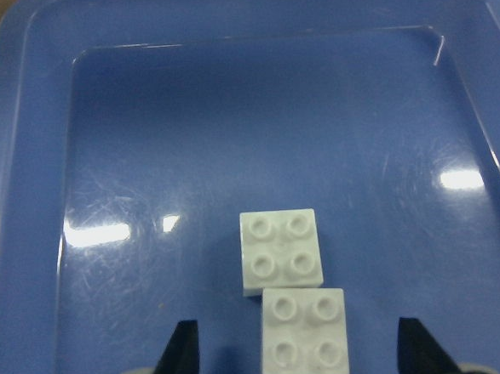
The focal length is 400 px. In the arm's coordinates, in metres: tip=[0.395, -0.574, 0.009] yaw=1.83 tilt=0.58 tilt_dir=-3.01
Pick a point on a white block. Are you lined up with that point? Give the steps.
White block: at (304, 332)
Going straight down, the gripper lands at: (296, 334)
Error right in the picture ~ 0.002 m
Error up in the picture ~ -0.001 m
Picture right, in the arm's axes = (cos(yaw), sin(yaw)) = (cos(1.83), sin(1.83)) = (-0.256, 0.967)
Picture up, in the arm's axes = (-sin(yaw), cos(yaw)) = (-0.967, -0.256)
Move = error right * picture right + error up * picture up = 0.002 * (-0.256, 0.967) + (-0.001) * (-0.967, -0.256) = (0.000, 0.002) m
Target = tip + move = (0.395, -0.574) + (0.000, 0.002) = (0.395, -0.572) m
Length of the move = sqrt(0.000**2 + 0.002**2) = 0.002 m
Lined up (within 0.02 m)? 0.002 < 0.02, so yes
